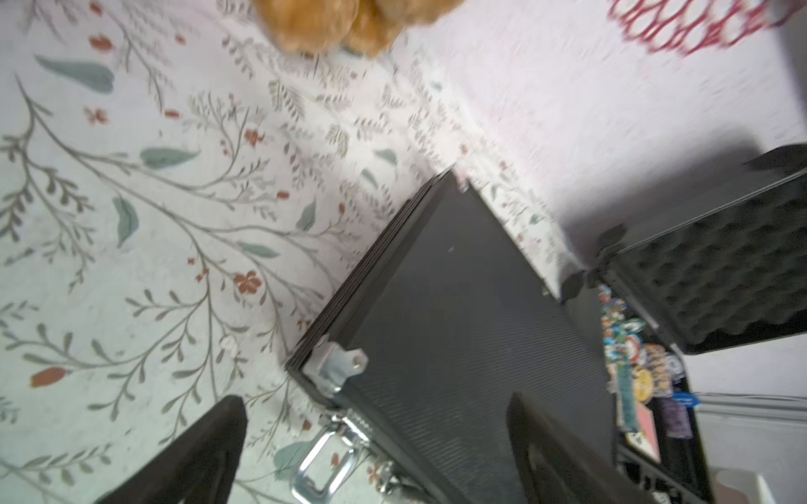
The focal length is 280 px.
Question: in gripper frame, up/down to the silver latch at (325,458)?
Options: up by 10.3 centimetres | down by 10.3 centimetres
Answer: down by 10.3 centimetres

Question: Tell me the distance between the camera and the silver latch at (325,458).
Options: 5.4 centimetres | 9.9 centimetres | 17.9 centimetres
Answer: 17.9 centimetres

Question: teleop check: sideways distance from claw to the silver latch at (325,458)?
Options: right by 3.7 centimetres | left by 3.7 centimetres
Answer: left by 3.7 centimetres

